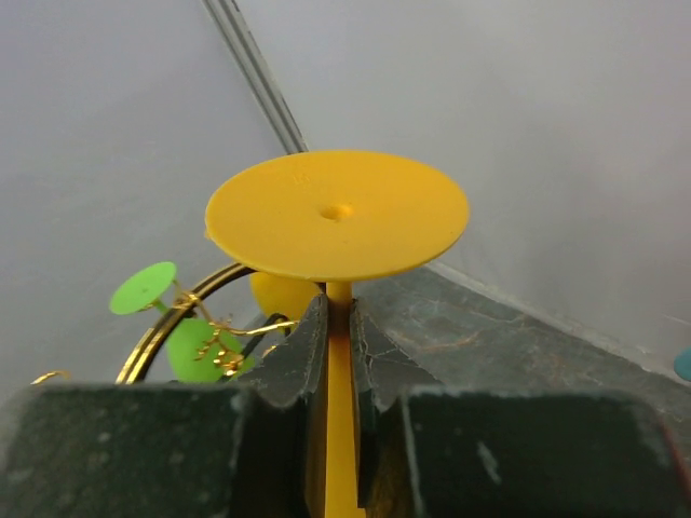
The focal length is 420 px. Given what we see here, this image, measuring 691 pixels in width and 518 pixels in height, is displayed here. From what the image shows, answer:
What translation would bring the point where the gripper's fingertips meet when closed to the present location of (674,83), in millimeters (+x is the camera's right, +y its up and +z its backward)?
(203, 125, -106)

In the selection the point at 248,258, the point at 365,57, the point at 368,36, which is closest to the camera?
the point at 248,258

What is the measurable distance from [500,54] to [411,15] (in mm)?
92

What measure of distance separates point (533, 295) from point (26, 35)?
686 mm

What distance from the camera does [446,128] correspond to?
1.432 feet

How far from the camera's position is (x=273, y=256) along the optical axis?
10.4 centimetres

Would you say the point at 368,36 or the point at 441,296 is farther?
the point at 441,296

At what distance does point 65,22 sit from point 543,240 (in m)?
0.622

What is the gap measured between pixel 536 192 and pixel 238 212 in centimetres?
35.6

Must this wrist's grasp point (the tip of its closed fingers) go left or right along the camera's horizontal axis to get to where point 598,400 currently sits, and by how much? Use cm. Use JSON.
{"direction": "right", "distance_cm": 2.2}

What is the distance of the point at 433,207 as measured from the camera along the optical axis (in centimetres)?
11.9

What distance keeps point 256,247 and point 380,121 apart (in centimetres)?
45.4

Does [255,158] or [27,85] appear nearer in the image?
[27,85]

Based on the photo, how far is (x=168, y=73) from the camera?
60.9 centimetres

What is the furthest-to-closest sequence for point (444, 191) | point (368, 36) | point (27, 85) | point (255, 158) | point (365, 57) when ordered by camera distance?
point (255, 158), point (27, 85), point (365, 57), point (368, 36), point (444, 191)

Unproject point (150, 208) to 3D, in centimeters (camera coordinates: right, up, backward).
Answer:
(-30.3, 8.0, -65.3)

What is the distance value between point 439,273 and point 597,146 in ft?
1.148

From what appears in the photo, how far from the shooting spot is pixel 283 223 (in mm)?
115

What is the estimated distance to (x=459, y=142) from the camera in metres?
0.436

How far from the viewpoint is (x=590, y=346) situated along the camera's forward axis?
47.8cm

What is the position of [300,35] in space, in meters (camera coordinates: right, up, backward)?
(-0.057, 0.286, -0.532)

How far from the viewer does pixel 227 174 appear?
2.339ft

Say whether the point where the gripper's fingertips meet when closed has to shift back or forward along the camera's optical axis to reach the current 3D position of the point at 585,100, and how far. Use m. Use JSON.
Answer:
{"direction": "forward", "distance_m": 0.154}

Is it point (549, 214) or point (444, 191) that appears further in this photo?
point (549, 214)

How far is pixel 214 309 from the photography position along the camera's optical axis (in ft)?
2.535

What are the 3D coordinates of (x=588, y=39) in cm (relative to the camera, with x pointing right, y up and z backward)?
(16.0, 14.5, -27.4)

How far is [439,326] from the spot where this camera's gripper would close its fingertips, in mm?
456
